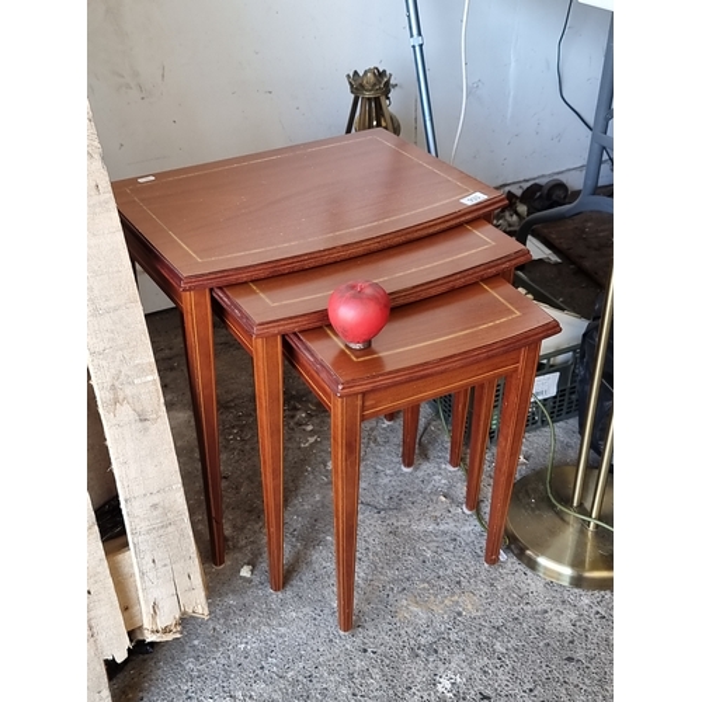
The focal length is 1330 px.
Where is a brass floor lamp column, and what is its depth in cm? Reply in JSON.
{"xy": [570, 501], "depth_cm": 226.6}
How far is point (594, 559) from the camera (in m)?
2.169
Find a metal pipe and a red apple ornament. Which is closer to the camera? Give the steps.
Metal pipe: pixel (594, 393), depth ~ 209.4 cm
Red apple ornament: pixel (358, 312), depth ~ 175.3 cm
Compare the depths: 175.3 < 209.4
Answer: red apple ornament
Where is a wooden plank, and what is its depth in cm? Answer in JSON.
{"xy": [138, 420], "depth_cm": 186.0}
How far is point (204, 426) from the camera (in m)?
2.045
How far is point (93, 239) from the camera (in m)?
1.740
